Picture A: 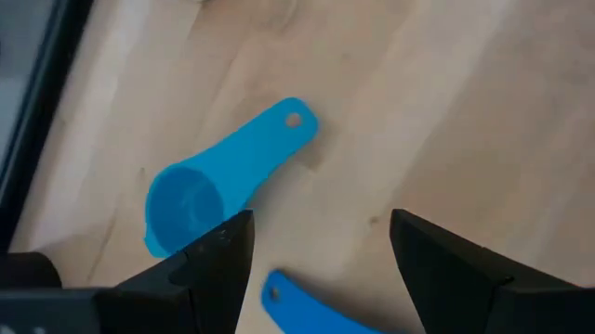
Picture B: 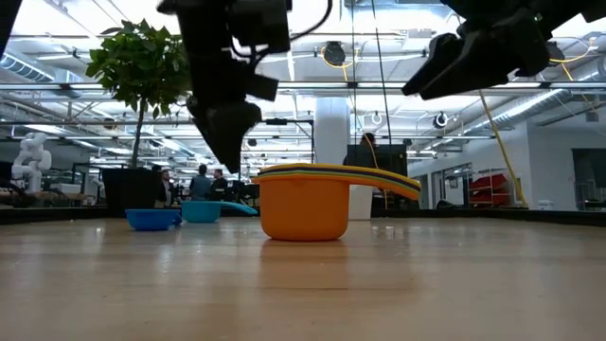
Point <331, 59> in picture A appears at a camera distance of 184 mm.
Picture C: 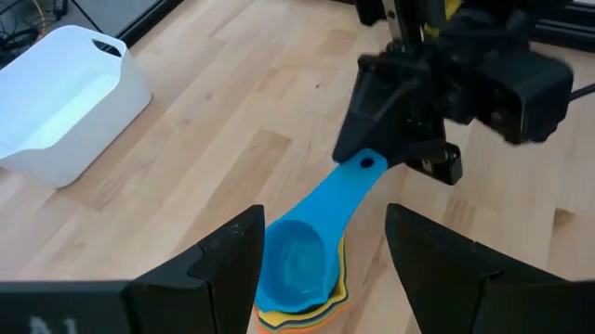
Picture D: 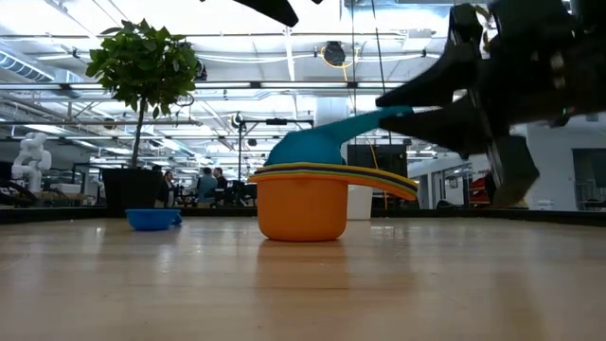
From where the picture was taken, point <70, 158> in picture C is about 353 mm away.
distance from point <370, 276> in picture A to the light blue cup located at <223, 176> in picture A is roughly 104 mm
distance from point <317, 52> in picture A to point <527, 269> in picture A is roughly 161 mm
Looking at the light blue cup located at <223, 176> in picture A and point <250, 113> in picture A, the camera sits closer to the light blue cup located at <223, 176> in picture A.
